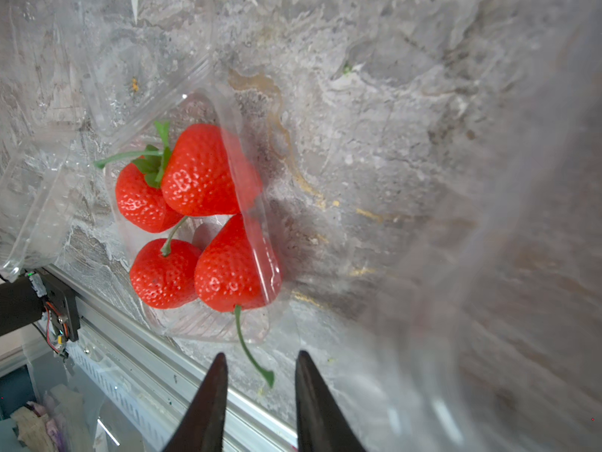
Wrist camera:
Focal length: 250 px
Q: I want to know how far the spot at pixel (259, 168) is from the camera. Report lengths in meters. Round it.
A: 0.12 meters
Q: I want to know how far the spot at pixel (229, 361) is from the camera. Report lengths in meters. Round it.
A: 0.16 meters
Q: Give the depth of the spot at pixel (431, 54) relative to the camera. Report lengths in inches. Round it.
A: 3 inches
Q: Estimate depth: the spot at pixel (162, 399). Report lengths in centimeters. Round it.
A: 22 centimeters
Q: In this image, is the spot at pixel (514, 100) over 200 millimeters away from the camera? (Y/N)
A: N
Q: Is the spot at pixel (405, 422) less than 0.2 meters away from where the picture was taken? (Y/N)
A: Y
